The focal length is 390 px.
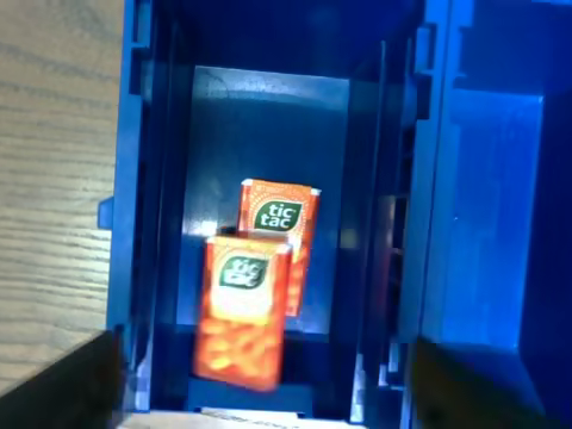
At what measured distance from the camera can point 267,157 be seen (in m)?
0.193

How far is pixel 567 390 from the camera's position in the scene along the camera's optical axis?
18.4 centimetres

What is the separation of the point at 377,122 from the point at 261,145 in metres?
0.062

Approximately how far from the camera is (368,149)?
0.160 meters

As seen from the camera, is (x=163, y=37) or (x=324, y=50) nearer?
(x=163, y=37)

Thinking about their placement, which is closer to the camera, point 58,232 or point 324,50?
point 324,50

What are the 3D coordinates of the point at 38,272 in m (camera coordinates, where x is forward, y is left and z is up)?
(0.190, 0.128, -0.030)

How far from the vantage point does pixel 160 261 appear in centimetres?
13.8

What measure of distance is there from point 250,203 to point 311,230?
29 mm

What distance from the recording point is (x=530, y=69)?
174 millimetres

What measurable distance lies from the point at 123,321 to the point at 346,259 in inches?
4.08

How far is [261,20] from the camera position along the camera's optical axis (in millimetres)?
139

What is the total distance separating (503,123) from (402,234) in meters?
0.123

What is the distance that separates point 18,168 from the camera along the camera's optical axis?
0.613ft

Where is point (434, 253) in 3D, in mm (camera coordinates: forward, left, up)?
(116, -43, -11)

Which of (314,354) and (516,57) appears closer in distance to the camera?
(516,57)

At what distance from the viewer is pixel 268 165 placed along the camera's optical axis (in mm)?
193

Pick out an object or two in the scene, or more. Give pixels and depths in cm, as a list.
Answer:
- blue tray (135, 179): 10.5 cm
- overlapping orange box (238, 312): 15.3 cm
- covered orange box (283, 215): 17.0 cm
